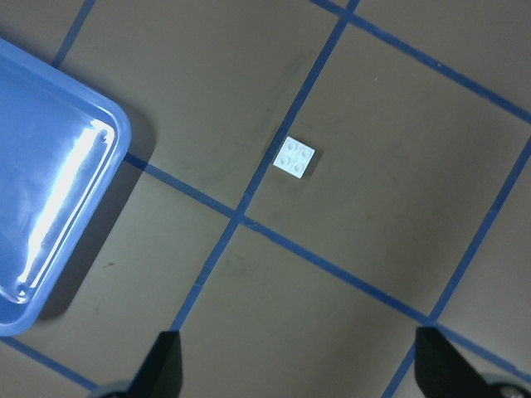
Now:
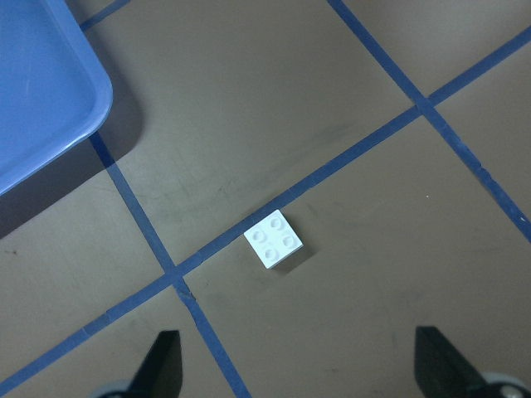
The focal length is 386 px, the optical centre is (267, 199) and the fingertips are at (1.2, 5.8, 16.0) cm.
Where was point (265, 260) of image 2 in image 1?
[297, 173]
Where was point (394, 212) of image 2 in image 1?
[359, 100]
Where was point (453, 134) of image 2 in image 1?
[374, 27]
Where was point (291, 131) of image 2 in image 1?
[264, 77]
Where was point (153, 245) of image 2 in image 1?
[211, 205]
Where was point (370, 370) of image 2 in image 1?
[389, 205]
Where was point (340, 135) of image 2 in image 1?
[300, 64]
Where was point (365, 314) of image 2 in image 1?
[371, 174]
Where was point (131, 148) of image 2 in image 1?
[154, 147]
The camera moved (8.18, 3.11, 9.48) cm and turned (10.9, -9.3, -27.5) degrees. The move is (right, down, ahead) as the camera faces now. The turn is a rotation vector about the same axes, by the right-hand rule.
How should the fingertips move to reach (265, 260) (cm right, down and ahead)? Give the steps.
In image 1: (297, 173)
Lens distortion: small
Without the rotation = (297, 173) rotated by (-10.9, 9.3, 27.5) degrees = (351, 277)
Disparity in x = 351 - 265 = 86 px
Pixels from centre = 351 - 267 = 84 px
Depth = (focal length × move right - pixels from centre × move ahead) / disparity = (386 × 8.18 - 84 × 9.48) / 86 = (3157.48 - 796.32) / 86 = 2361.16 / 86 = 27.5 cm
Right of the camera = (x - centre x) × depth / focal length = (265 - 267) × 27.5 / 386 = -0.1 cm
Down from the camera = (y - centre y) × depth / focal length = (260 - 199) × 27.5 / 386 = 4.3 cm
Offset = (right, down, depth) - fingertips = (-0.1, 4.3, 27.5) - (1.2, 5.8, 16.0) = (-1.3, -1.5, 11.5) cm
Between the fingers? no
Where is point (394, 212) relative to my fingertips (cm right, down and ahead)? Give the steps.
In image 1: (359, 100)
Lens distortion: small
Without the rotation = (359, 100) rotated by (-10.9, 9.3, 27.5) degrees = (444, 240)
Disparity in x = 444 - 394 = 50 px
Pixels from centre = 444 - 267 = 177 px
Depth = (focal length × move right - pixels from centre × move ahead) / disparity = (386 × 8.18 - 177 × 9.48) / 50 = (3157.48 - 1677.96) / 50 = 1479.52 / 50 = 29.6 cm
Right of the camera = (x - centre x) × depth / focal length = (394 - 267) × 29.6 / 386 = 9.7 cm
Down from the camera = (y - centre y) × depth / focal length = (212 - 199) × 29.6 / 386 = 1.0 cm
Offset = (right, down, depth) - fingertips = (9.7, 1.0, 29.6) - (1.2, 5.8, 16.0) = (8.5, -4.8, 13.6) cm
Between the fingers? no
